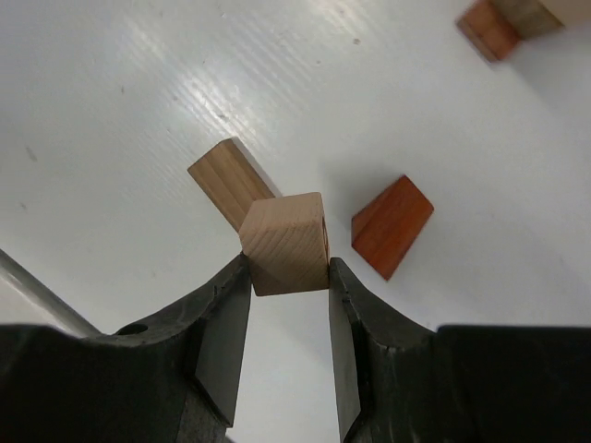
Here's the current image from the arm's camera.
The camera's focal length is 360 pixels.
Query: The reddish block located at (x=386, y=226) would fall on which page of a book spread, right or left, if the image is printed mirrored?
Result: left
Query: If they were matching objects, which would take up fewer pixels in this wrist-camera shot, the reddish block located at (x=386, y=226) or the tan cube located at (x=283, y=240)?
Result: the reddish block
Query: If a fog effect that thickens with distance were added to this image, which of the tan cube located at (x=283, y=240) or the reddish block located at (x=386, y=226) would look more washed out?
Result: the reddish block
